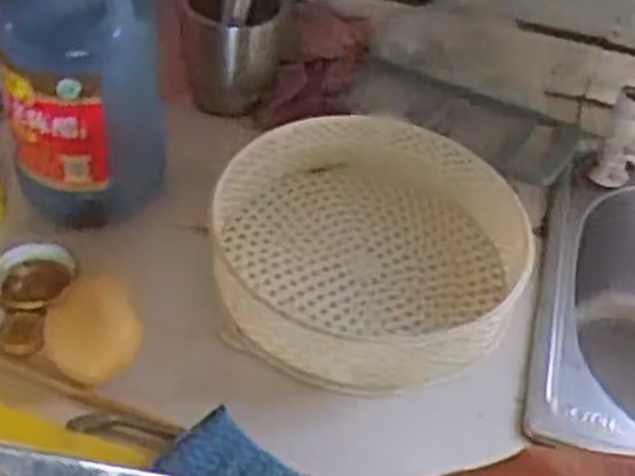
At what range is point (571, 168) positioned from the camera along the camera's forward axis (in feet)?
2.67

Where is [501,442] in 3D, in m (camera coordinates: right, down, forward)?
(0.126, 0.139, 0.577)

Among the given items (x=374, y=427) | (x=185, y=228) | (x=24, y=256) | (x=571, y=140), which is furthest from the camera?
(x=571, y=140)

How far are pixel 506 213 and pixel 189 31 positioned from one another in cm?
35.2

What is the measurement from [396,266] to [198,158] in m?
0.25

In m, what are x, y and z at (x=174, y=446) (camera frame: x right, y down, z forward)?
(-0.089, 0.130, 0.524)

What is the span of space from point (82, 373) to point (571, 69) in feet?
2.06

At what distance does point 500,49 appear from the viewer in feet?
2.98

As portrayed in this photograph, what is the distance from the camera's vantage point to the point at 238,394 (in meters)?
0.59

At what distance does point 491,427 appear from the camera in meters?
0.58

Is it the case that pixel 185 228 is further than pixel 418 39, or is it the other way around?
pixel 418 39

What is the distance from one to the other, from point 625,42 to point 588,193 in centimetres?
19.4

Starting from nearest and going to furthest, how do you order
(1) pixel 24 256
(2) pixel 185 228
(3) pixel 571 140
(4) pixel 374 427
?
1. (4) pixel 374 427
2. (1) pixel 24 256
3. (2) pixel 185 228
4. (3) pixel 571 140

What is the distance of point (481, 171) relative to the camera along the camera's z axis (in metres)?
0.71

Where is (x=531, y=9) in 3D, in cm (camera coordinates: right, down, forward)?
(21.6, -23.1, 85.6)

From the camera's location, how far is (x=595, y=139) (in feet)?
2.88

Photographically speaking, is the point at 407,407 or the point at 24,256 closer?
the point at 407,407

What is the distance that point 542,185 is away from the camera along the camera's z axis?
0.77m

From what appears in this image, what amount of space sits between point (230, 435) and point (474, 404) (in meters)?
0.17

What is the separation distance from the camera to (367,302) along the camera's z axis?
0.66 metres

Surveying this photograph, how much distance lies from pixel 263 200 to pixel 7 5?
256 millimetres

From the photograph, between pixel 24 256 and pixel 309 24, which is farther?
pixel 309 24

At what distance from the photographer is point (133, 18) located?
0.59 metres
